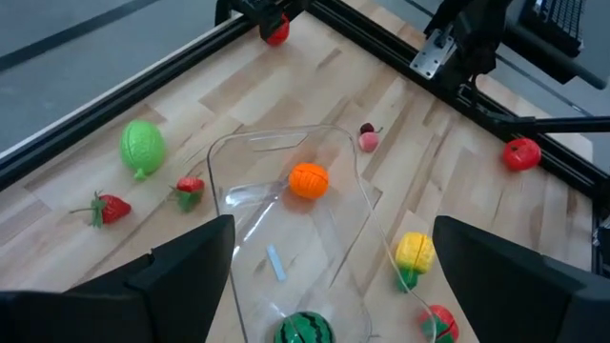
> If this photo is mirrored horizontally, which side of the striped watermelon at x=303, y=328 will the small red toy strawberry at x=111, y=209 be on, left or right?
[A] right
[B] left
A
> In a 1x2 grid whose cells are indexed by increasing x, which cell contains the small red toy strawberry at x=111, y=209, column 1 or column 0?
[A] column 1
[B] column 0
B
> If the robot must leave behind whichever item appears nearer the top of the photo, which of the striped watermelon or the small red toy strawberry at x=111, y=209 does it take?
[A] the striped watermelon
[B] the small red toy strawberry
A
